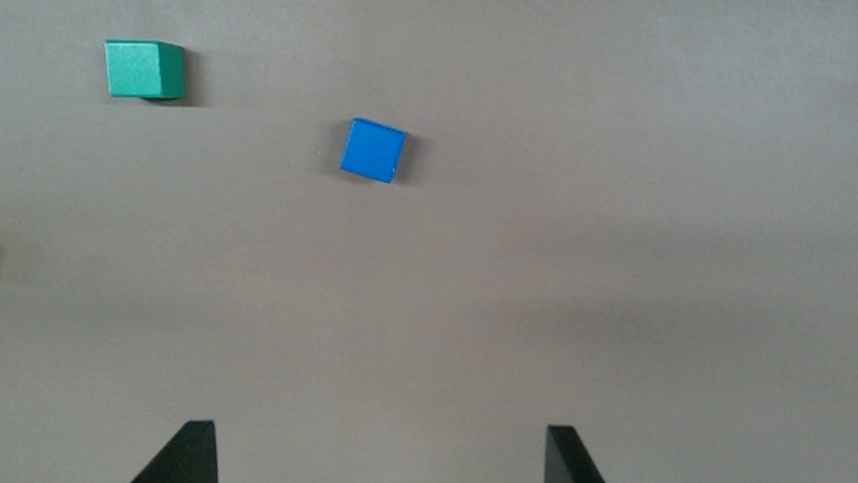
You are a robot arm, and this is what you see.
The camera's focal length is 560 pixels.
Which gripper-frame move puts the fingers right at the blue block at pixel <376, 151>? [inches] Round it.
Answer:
left 1 inch, up 4 inches and forward 15 inches
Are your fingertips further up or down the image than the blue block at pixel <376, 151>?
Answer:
down
